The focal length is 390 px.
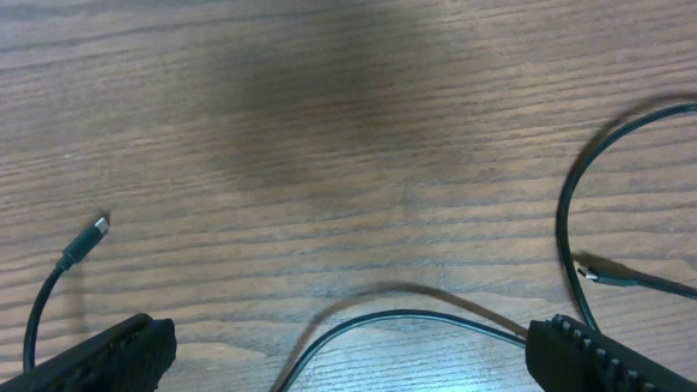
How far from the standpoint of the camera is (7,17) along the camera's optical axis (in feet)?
0.783

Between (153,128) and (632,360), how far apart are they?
0.241m

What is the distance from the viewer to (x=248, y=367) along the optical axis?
21.8cm

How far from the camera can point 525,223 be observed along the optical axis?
0.708 ft

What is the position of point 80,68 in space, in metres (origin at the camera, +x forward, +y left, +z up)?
(0.234, 0.161, 0.076)

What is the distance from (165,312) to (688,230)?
0.297m

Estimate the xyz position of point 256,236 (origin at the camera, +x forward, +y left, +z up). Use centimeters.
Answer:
(22.3, 5.2, -2.3)

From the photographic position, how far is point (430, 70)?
224mm

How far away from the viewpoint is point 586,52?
22.0 centimetres

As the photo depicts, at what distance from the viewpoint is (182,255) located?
0.224 meters

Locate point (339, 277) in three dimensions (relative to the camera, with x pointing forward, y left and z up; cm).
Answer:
(21.9, 0.5, -4.6)

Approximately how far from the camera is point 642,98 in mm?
217

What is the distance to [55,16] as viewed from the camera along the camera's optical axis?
23.7 cm

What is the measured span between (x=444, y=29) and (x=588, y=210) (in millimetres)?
131

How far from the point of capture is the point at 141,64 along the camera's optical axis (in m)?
0.233

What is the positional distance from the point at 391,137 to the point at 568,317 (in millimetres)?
140

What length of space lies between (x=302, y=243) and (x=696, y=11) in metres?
0.260

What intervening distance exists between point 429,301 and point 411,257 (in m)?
0.026
